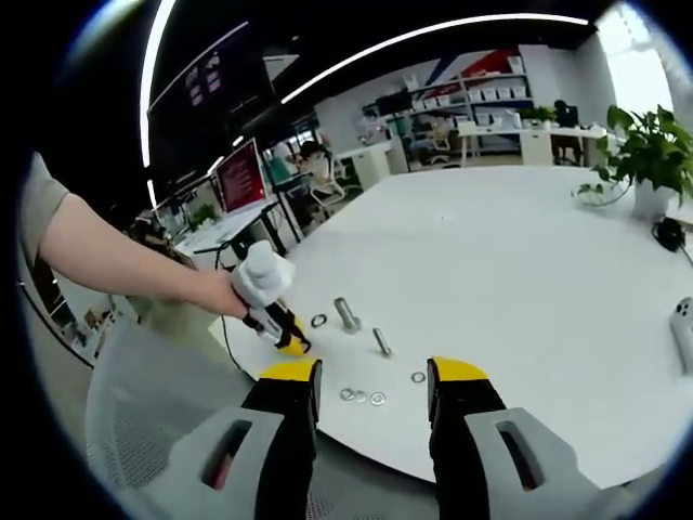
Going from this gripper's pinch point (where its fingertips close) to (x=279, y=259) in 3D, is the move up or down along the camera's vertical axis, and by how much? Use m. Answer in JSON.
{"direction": "up", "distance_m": 0.056}

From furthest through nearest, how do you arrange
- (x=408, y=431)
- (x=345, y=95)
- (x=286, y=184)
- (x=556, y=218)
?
1. (x=345, y=95)
2. (x=286, y=184)
3. (x=556, y=218)
4. (x=408, y=431)

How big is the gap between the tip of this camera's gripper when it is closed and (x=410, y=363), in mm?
199

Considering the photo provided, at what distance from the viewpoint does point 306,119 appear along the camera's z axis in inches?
210.28

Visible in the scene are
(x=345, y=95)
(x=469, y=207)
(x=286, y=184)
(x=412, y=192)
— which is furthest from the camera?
(x=345, y=95)

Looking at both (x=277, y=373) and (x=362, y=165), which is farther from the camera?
(x=362, y=165)

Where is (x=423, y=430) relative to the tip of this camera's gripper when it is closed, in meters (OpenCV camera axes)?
(0.057, 0.144, 0.080)

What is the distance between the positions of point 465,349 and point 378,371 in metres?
0.127

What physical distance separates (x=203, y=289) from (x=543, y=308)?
503mm

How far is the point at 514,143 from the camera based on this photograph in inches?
142.49

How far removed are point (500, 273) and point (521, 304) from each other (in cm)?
8.9

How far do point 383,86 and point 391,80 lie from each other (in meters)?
0.251

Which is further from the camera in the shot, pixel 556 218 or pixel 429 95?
pixel 429 95

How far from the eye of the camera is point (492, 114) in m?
3.617

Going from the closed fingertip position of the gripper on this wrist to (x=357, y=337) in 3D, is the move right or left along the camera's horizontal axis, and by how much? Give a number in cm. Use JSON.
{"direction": "left", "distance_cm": 2.4}

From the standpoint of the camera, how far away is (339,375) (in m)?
0.314

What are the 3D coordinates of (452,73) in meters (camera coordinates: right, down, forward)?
(1.915, -4.143, 3.564)

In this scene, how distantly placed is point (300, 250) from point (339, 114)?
615.1 cm

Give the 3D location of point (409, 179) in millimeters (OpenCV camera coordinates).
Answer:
(226, -413, 1114)

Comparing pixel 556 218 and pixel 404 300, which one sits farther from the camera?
pixel 556 218

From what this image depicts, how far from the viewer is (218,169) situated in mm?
830

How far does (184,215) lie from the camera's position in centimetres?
335.2

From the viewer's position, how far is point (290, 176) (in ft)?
6.684

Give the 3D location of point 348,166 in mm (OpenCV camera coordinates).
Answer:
(-316, -1689, 3907)

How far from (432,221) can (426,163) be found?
4.332 metres

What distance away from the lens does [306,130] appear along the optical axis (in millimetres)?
5383

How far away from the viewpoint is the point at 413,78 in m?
4.104
